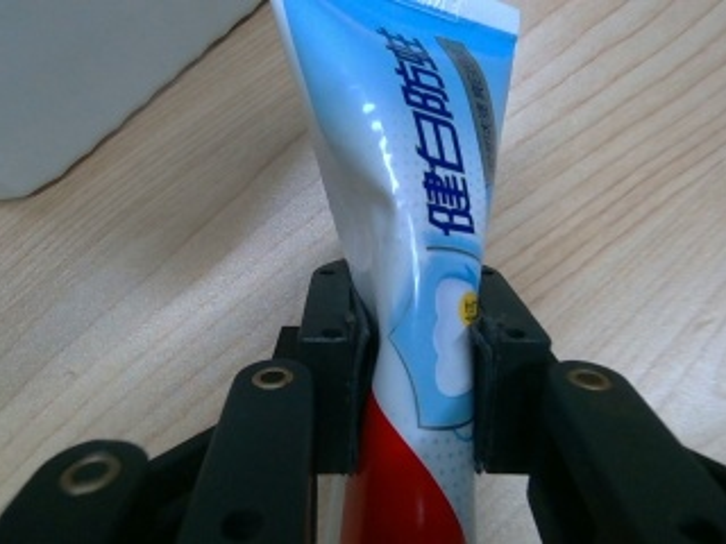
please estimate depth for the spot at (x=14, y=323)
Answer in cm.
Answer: 13.6
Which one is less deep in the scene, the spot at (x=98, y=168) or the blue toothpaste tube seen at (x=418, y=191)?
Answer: blue toothpaste tube seen at (x=418, y=191)
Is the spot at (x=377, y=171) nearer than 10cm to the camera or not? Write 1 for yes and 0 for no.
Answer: 1
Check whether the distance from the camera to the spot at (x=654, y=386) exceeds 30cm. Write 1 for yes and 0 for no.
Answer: 0
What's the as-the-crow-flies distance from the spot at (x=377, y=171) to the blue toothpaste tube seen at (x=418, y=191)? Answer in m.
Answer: 0.007
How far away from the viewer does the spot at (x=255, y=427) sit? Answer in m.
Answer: 0.061
